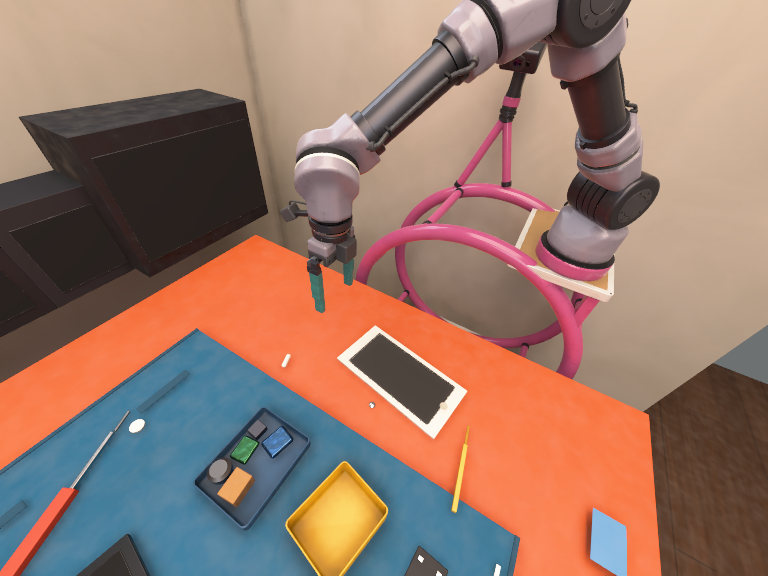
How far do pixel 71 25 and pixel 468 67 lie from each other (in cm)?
129.2

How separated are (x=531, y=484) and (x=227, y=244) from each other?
1.74m

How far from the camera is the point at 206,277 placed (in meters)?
1.04

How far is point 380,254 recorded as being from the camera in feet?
3.42

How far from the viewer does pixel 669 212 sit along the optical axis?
3.196 ft

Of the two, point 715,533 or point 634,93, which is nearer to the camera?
point 634,93

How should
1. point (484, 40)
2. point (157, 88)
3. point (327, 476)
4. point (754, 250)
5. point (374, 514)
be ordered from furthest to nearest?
point (157, 88) → point (754, 250) → point (327, 476) → point (374, 514) → point (484, 40)

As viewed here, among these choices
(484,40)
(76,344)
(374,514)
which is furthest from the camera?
(76,344)

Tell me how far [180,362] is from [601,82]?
1035mm

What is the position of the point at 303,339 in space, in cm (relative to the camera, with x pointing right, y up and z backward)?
(-23.3, -14.9, -88.6)

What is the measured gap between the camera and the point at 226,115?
1.03 m

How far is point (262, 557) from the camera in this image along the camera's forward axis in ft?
1.73

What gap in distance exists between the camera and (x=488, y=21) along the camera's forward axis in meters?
0.35

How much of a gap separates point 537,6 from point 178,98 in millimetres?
1143

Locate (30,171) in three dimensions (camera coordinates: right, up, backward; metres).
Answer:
(-1.115, 0.367, -0.967)

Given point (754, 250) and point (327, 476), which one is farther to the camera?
point (754, 250)

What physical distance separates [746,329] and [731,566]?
3.043 ft

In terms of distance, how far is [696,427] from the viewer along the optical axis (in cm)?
156.4

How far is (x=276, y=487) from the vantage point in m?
0.58

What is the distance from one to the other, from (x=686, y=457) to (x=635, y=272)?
1.05 meters

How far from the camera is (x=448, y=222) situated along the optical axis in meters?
1.39

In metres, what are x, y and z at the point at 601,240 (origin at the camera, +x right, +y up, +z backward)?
(0.491, 0.107, -0.692)

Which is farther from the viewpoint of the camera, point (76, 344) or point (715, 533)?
point (715, 533)
